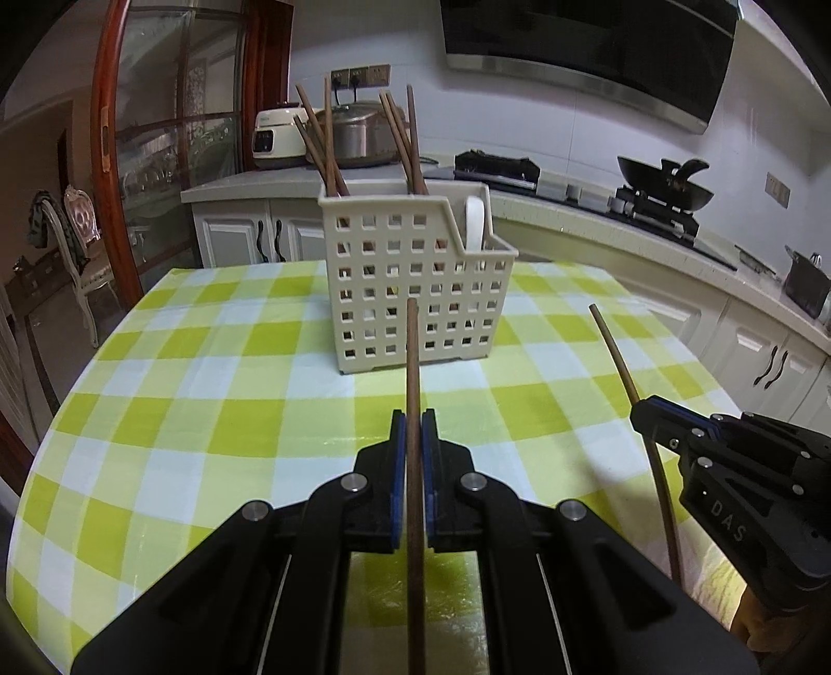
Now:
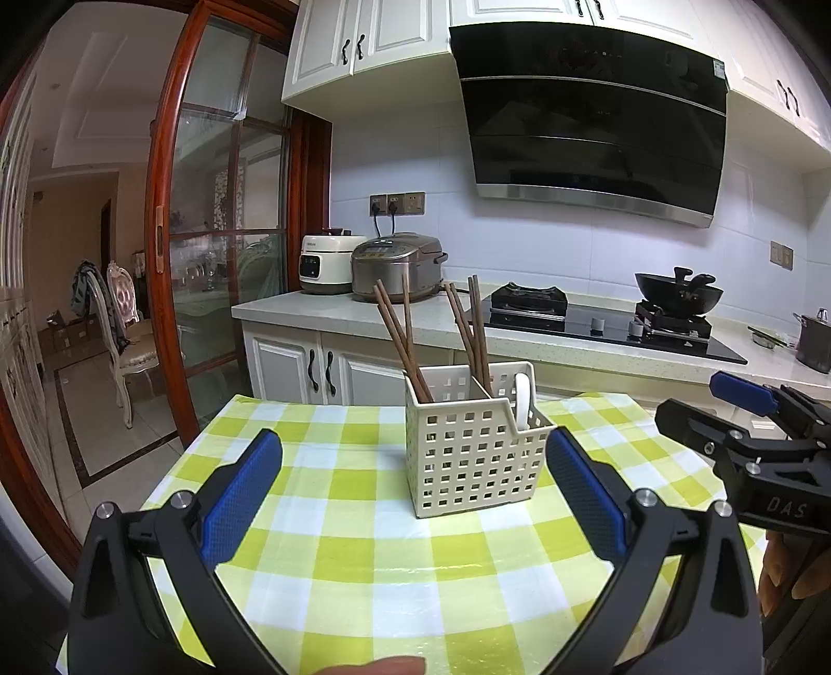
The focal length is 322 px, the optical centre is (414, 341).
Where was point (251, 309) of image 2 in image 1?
[200, 189]
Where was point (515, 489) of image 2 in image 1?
[467, 340]
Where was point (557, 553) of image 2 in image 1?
[521, 429]
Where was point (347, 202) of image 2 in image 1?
[306, 80]
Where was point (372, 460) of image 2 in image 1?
[299, 312]
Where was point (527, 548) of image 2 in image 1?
[482, 419]
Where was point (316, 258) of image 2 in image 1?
[269, 132]
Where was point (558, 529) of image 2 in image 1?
[523, 398]
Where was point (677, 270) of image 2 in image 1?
[664, 162]
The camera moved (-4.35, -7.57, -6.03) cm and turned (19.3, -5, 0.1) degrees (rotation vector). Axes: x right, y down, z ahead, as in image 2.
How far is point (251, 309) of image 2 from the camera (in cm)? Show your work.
Same point in image 1: (200, 189)
Lens distortion: too large to triangulate
Depth by eye ≈ 97.1 cm
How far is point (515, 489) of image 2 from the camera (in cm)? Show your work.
Same point in image 1: (467, 340)
Lens distortion: too large to triangulate
Depth by eye ≈ 32.6 cm
